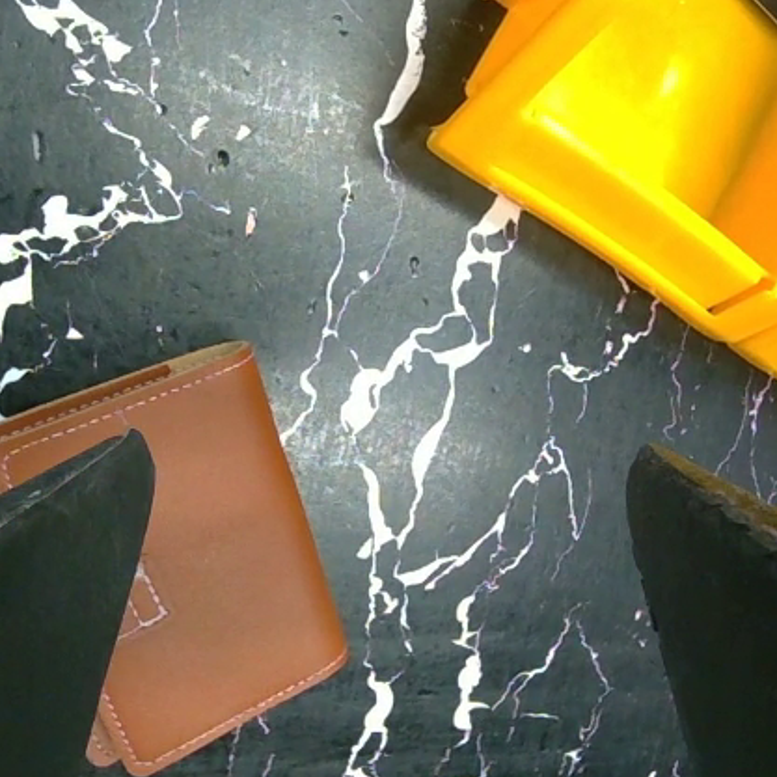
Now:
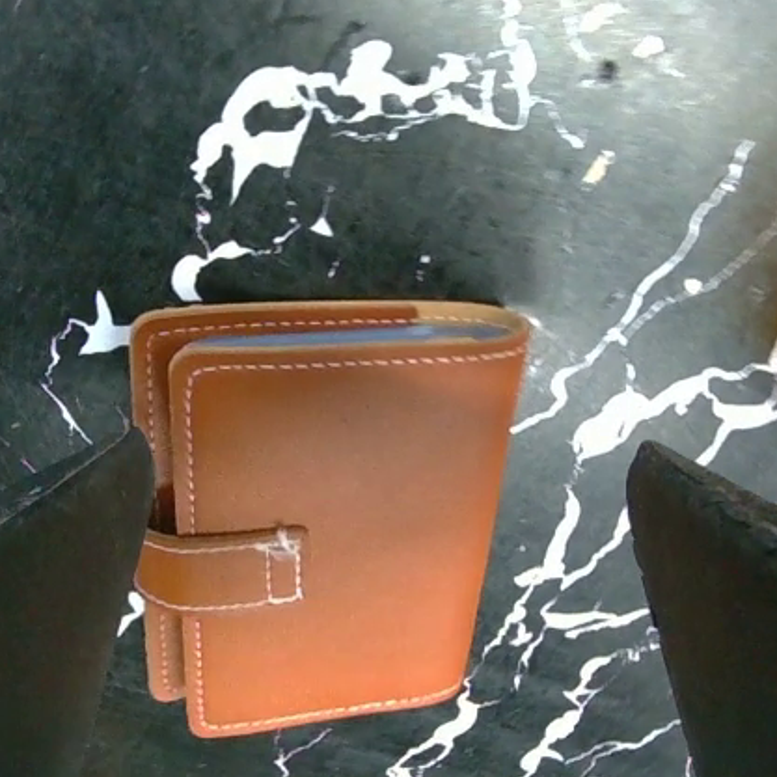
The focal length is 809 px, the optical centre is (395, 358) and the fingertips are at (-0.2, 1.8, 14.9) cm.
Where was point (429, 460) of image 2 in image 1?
[217, 466]
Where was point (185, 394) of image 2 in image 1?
[5, 478]
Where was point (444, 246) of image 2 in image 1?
[168, 315]
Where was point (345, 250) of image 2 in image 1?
[98, 344]
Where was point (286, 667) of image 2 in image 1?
[185, 684]
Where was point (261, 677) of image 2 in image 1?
[168, 700]
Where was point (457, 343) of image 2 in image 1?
[196, 369]
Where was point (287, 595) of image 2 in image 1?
[154, 615]
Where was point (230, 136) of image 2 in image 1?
out of view
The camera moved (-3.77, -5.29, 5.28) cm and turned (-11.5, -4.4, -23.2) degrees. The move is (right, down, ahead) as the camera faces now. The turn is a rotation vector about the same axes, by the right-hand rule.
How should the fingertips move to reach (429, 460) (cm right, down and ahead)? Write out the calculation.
Same point in image 1: (217, 466)
Lens distortion: small
With the camera's turn undone = (217, 466) rotated by (11.5, 4.4, 23.2) degrees = (284, 241)
Parallax in y = 241 - 460 = -219 px
Pixels from centre = 241 - 358 = -117 px
Depth = (focal length * move down - pixels from centre * move ahead) / parallax = (809 * (-5.29) - (-117) * 5.28) / (-219) = (-4279.61 - (-617.76)) / (-219) = -3661.85 / (-219) = 16.7 cm
Right of the camera = (x - centre x) * depth / focal length = (429 - 395) * 16.7 / 809 = 0.7 cm
Down from the camera = (y - centre y) * depth / focal length = (460 - 358) * 16.7 / 809 = 2.1 cm
From the fingertips = (right, down, depth) - fingertips = (0.7, 2.1, 16.7) - (-0.2, 1.8, 14.9) = (0.9, 0.3, 1.8) cm
Between the fingers? maybe
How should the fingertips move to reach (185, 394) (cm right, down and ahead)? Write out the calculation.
Same point in image 1: (5, 478)
Lens distortion: small
With the camera's turn undone = (5, 478) rotated by (11.5, 4.4, 23.2) degrees = (91, 171)
Parallax in y = 171 - 394 = -223 px
Pixels from centre = 171 - 358 = -187 px
Depth = (focal length * move down - pixels from centre * move ahead) / parallax = (809 * (-5.29) - (-187) * 5.28) / (-223) = (-4279.61 - (-987.36)) / (-223) = -3292.25 / (-223) = 14.8 cm
Right of the camera = (x - centre x) * depth / focal length = (185 - 395) * 14.8 / 809 = -3.8 cm
Down from the camera = (y - centre y) * depth / focal length = (394 - 358) * 14.8 / 809 = 0.7 cm
From the fingertips = (right, down, depth) - fingertips = (-3.8, 0.7, 14.8) - (-0.2, 1.8, 14.9) = (-3.6, -1.1, -0.1) cm
Between the fingers? maybe
